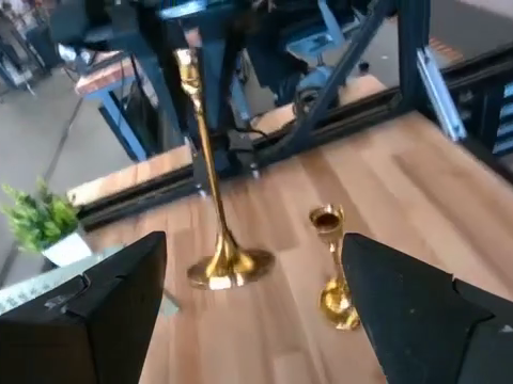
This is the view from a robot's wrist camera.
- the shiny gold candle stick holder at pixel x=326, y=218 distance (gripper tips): 23cm
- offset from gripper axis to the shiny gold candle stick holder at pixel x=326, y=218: right 8cm, then down 7cm
